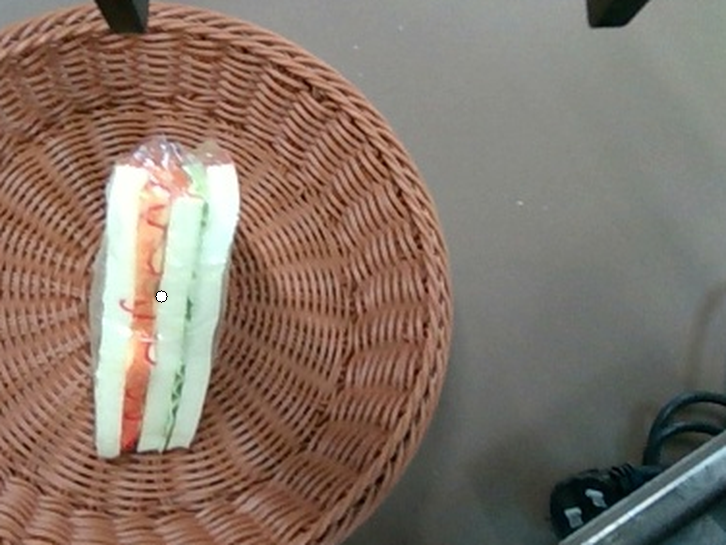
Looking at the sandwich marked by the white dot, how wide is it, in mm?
54 millimeters
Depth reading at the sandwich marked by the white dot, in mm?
312 millimeters
